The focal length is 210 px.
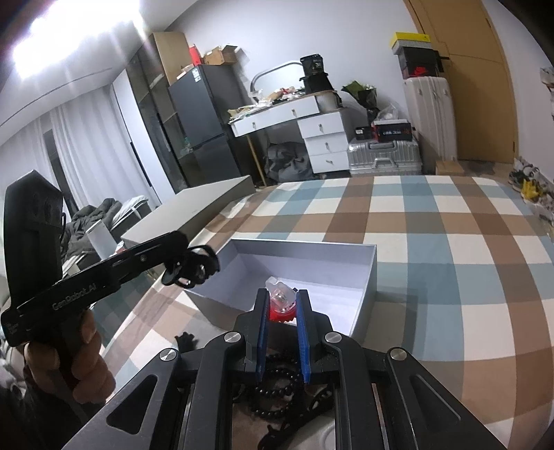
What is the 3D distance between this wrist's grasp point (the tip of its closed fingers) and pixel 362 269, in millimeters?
110

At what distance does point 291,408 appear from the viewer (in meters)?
0.133

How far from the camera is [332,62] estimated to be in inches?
52.21

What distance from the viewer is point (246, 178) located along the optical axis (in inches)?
23.89

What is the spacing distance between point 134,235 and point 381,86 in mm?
1957

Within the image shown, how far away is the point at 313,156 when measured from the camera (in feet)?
5.238

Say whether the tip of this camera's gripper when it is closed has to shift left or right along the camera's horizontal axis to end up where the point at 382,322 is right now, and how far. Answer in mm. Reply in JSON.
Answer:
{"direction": "right", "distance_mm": 95}

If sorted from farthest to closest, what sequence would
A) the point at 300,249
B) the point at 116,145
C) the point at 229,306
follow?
1. the point at 116,145
2. the point at 300,249
3. the point at 229,306

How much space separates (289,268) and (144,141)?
305.0 centimetres

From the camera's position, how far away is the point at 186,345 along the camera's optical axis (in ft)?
0.706

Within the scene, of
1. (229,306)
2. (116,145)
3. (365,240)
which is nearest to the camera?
(229,306)

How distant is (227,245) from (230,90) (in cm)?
216.5

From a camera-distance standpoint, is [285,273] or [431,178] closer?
[285,273]

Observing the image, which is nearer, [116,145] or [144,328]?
[144,328]

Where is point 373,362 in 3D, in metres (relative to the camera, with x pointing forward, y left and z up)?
(0.066, -0.034, -0.046)

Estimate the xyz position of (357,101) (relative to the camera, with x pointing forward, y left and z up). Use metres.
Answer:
(1.393, -0.602, 1.131)

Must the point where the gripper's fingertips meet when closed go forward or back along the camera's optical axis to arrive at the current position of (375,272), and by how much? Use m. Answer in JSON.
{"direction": "forward", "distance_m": 0.059}

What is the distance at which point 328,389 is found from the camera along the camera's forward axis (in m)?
0.136

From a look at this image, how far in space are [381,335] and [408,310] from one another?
0.040 m

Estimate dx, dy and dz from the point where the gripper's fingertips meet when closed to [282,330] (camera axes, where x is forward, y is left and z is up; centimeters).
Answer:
(2.6, 0.2, -3.3)

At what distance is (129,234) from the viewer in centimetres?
60.2

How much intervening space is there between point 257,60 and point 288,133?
2.928 feet

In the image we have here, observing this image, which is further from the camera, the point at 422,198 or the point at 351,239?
the point at 422,198

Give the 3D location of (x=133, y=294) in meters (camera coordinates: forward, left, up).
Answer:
(0.720, 0.635, -0.227)

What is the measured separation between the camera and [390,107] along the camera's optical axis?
1.207 m

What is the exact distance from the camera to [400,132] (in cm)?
100.8

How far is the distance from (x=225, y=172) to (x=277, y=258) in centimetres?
193.5
